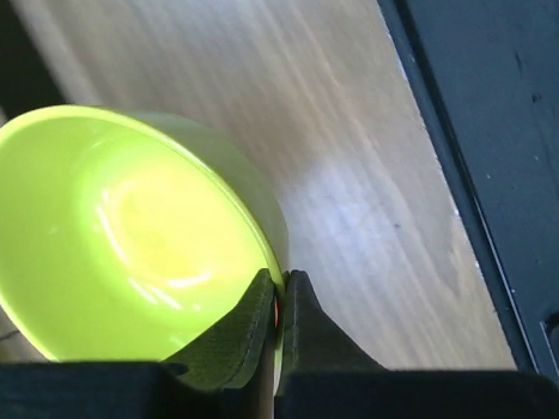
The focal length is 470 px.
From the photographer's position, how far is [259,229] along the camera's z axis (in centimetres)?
12.3

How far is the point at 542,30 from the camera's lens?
0.704 feet

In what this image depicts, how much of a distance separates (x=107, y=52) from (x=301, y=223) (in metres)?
0.139

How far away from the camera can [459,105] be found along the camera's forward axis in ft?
0.765

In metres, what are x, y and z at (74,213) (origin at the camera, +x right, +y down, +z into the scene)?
(-0.073, 0.002, 0.170)

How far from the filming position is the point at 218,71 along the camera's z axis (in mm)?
248

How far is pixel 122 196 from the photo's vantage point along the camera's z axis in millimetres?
171

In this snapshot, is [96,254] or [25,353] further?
[25,353]

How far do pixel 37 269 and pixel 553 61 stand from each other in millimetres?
240

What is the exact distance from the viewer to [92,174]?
0.164 metres

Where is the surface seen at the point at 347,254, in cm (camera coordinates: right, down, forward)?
(4.0, 2.6, 27.2)

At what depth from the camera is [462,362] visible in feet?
0.931

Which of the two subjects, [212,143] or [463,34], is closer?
[212,143]

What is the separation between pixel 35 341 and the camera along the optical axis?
159mm

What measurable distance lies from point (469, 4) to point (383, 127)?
69 millimetres

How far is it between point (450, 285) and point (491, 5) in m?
0.150

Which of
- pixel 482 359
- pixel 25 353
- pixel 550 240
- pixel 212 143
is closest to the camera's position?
pixel 212 143

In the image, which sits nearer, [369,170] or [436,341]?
[369,170]

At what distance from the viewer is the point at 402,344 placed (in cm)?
28.6

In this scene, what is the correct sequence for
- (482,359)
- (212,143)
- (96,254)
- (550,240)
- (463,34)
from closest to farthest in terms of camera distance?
(212,143) < (96,254) < (463,34) < (550,240) < (482,359)

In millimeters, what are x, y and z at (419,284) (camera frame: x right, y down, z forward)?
(83, 44, 271)

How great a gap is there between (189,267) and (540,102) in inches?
7.30

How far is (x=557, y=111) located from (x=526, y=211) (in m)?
0.053
